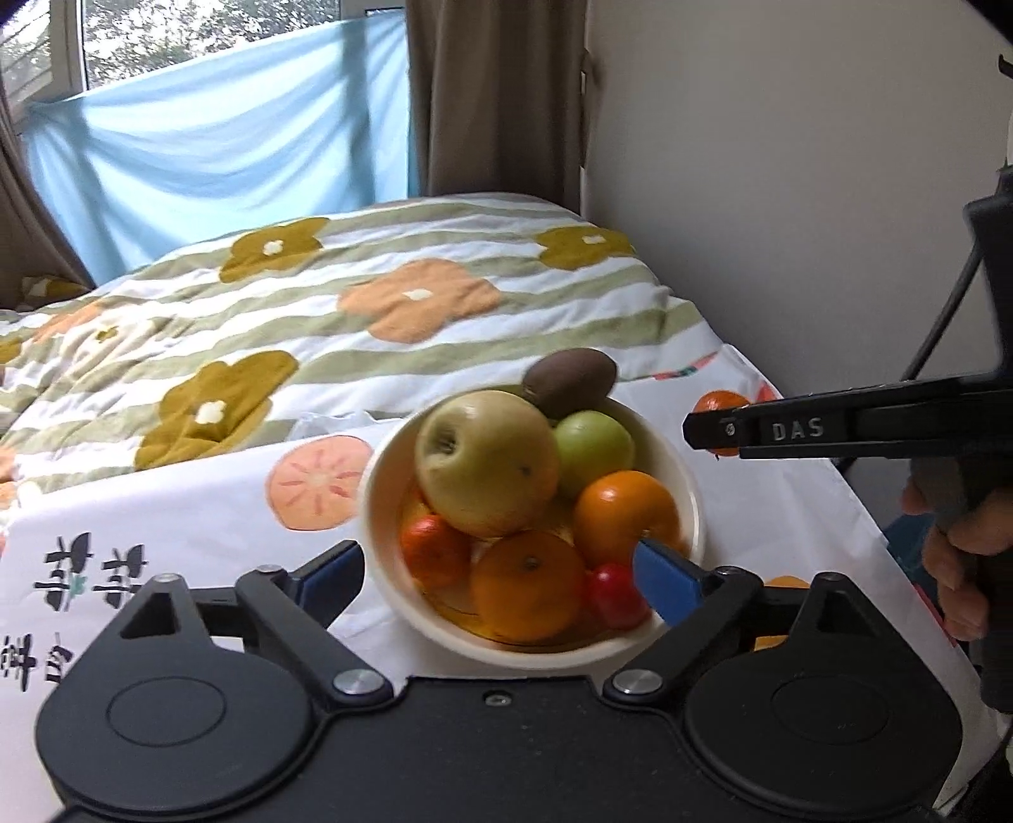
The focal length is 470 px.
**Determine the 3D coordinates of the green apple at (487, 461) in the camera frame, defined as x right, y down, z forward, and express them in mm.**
-5, 10, 212

